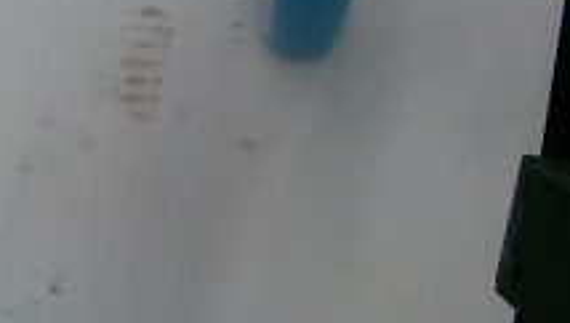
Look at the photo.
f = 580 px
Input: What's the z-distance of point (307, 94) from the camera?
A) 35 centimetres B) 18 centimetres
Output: A
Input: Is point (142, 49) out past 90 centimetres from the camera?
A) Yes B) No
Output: B
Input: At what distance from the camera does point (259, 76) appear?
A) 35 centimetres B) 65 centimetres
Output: A
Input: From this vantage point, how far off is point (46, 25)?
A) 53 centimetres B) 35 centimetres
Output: B
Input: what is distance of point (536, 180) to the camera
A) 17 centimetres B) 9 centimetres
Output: B
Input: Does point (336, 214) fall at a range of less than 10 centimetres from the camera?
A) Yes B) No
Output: B
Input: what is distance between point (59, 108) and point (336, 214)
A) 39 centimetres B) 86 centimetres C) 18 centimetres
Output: C
